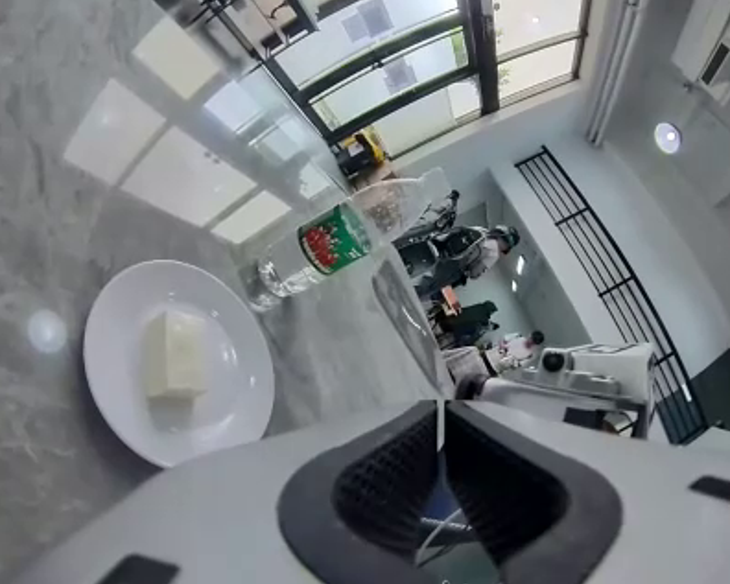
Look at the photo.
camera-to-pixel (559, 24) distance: 2.3 m
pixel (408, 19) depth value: 2.3 m
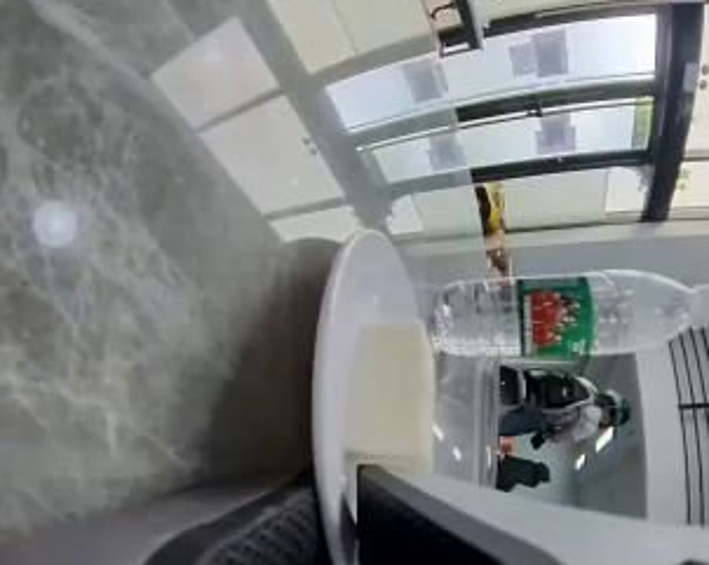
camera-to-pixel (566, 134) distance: 3.2 m
